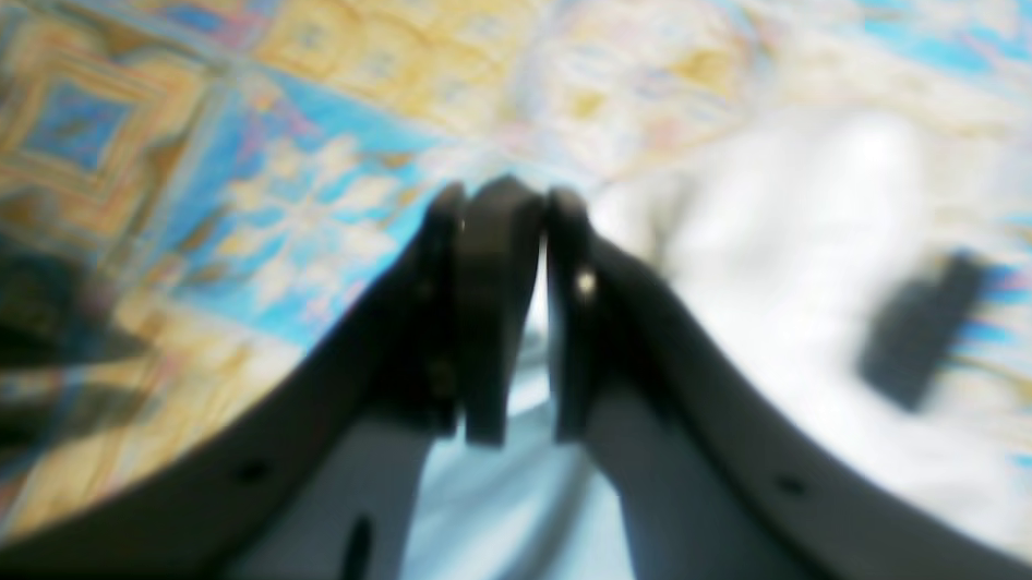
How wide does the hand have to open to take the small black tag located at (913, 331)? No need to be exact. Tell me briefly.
In reality, the small black tag located at (913, 331) is 3 cm wide.

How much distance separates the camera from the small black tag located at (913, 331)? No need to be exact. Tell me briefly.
The camera is separated from the small black tag located at (913, 331) by 22 cm.

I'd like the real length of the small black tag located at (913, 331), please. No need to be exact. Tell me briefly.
Lengthwise, the small black tag located at (913, 331) comes in at around 6 cm.

